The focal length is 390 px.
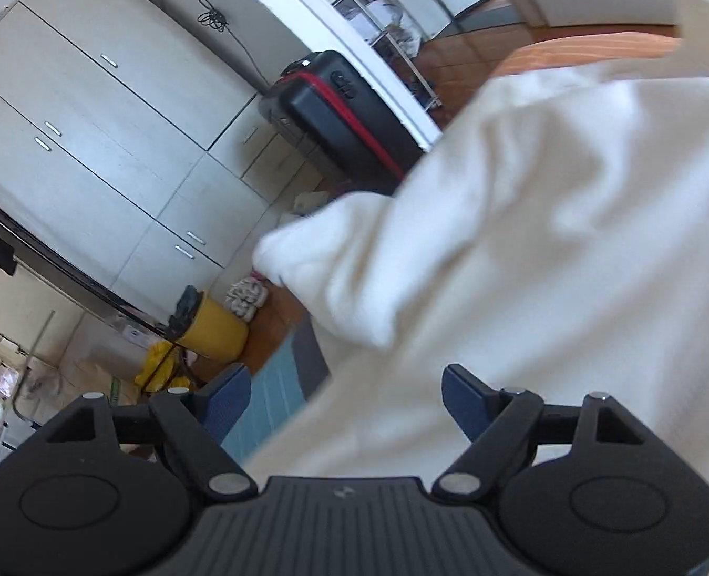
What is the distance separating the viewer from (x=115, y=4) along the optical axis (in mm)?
1056

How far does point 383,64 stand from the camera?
1024 mm

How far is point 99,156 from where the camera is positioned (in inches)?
48.17

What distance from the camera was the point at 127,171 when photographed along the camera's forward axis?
1303mm

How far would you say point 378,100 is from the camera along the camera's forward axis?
2.898 ft

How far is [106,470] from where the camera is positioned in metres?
0.056

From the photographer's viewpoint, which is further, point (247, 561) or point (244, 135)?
point (244, 135)

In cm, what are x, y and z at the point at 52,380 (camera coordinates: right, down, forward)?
(-139.3, 43.4, 139.2)

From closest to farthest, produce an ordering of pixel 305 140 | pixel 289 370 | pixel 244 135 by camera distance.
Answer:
pixel 289 370
pixel 305 140
pixel 244 135

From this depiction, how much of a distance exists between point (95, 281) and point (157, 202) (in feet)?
1.347

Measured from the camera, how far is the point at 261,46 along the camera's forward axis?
1.076m

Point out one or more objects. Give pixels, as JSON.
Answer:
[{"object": "white garment", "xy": [546, 227]}]

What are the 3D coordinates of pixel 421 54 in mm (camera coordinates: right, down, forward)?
(388, -1307, 1914)

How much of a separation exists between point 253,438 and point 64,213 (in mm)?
1399

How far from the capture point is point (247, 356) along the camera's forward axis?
4.486ft

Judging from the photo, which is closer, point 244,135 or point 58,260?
point 58,260

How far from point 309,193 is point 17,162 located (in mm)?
1237

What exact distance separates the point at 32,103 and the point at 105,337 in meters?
1.060
